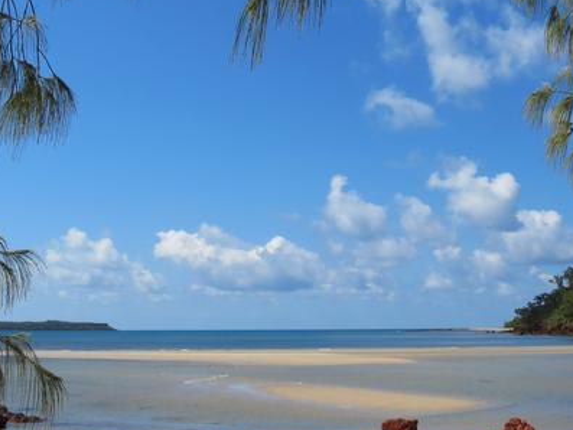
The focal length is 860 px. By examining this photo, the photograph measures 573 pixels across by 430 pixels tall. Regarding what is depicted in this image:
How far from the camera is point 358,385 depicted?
930 inches

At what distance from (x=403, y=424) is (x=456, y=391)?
1130cm

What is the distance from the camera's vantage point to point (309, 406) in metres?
18.2

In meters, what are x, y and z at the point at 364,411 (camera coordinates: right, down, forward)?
(1.55, 3.91, 17.15)

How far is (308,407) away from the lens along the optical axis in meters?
17.9

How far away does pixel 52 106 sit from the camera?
11.7 ft

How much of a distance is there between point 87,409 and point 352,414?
546 cm

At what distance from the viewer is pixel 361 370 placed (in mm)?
31633

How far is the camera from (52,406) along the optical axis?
3.24 metres

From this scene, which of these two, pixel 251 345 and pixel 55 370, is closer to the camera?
pixel 55 370

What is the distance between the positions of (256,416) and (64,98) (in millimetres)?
13416

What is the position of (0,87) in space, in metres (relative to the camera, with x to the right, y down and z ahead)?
(-1.17, -0.52, 3.49)

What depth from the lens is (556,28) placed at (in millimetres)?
5748

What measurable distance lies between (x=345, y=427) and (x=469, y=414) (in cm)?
304

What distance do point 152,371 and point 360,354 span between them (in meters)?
20.7

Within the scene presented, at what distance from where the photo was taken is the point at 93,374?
2909 centimetres

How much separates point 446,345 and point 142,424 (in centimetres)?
5928

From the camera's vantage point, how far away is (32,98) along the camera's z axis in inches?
139

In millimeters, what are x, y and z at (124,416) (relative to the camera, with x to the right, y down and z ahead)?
(-3102, 3859, 16492)
